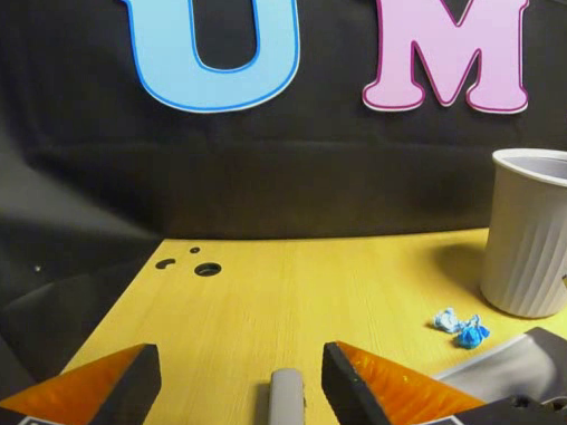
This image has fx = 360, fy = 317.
- the point at x=87, y=176 distance from lens: 773 mm
- depth to the point at x=85, y=376: 113 mm
- the point at x=460, y=421 observed depth: 78 mm
- camera-to-point at x=313, y=66 distance: 705 mm
